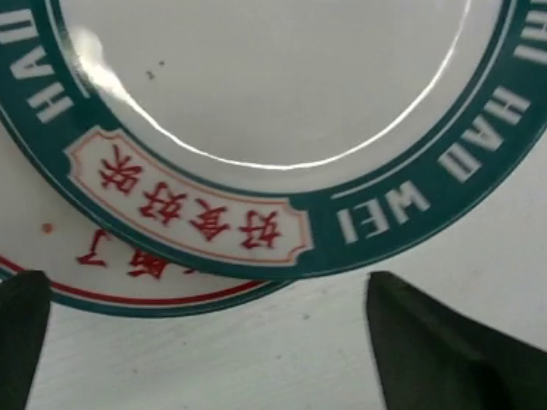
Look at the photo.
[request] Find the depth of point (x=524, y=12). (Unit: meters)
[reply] 0.236 m.
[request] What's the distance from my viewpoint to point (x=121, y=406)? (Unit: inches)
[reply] 9.1 in.
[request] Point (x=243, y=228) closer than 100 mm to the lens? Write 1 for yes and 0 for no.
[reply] 0
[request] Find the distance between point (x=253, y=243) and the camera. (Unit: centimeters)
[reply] 20.9 cm.
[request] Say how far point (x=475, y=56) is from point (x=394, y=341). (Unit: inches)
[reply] 6.3 in.
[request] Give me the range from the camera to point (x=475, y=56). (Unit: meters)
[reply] 0.245 m.
